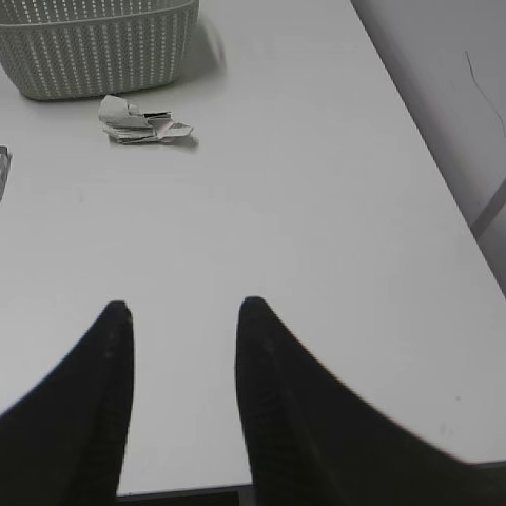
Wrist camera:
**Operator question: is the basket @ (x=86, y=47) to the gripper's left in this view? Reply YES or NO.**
YES

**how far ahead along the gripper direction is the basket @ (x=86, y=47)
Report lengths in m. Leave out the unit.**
0.408

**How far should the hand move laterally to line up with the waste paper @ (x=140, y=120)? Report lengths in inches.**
left: 1.4

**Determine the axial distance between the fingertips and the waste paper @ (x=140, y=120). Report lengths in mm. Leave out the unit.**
381

